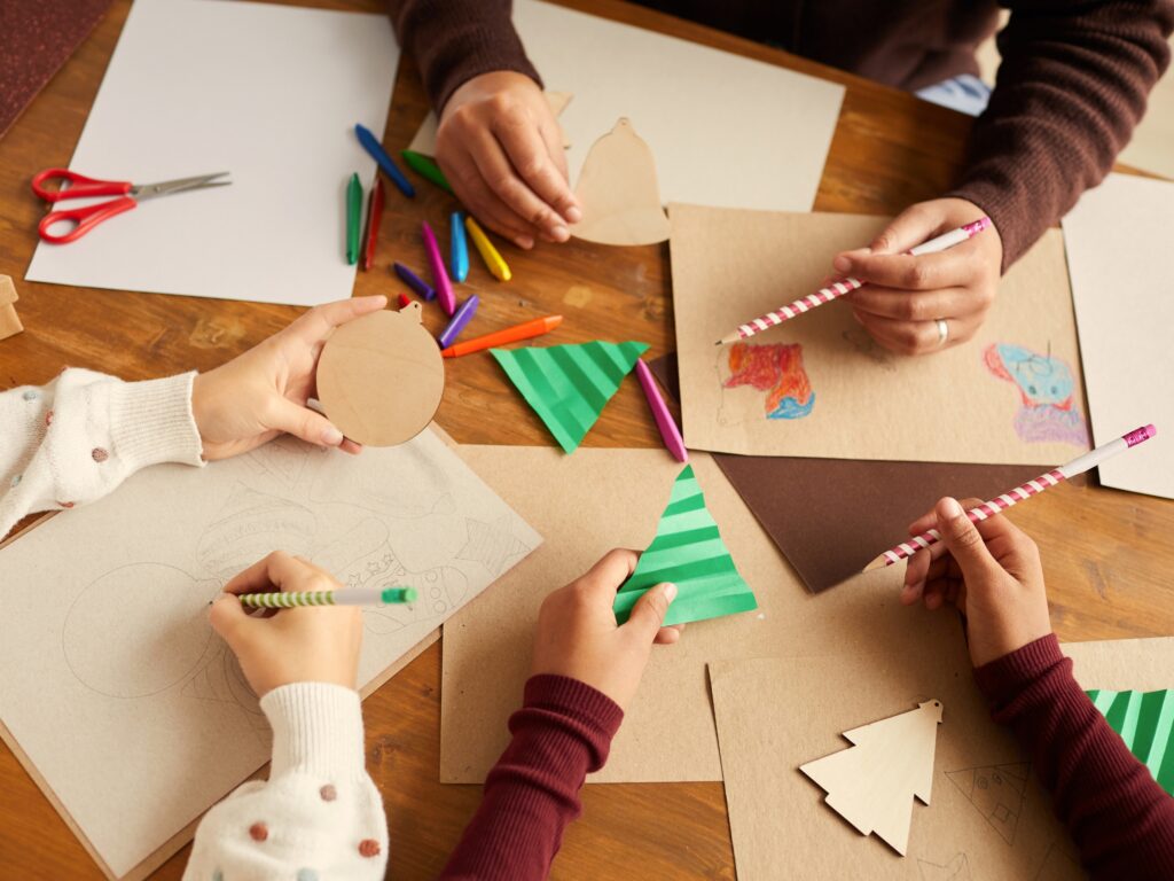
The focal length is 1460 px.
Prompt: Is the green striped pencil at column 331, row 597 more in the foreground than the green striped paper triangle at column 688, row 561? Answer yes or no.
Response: yes

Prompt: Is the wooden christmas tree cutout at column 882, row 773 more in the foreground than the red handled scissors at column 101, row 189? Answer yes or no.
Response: yes

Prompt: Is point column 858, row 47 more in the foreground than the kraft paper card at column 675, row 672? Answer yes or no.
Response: no

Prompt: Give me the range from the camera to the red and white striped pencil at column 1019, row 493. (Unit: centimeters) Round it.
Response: I'd estimate 89 centimeters.

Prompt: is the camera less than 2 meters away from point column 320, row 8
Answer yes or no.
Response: yes

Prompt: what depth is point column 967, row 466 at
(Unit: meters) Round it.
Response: Around 0.93 meters.

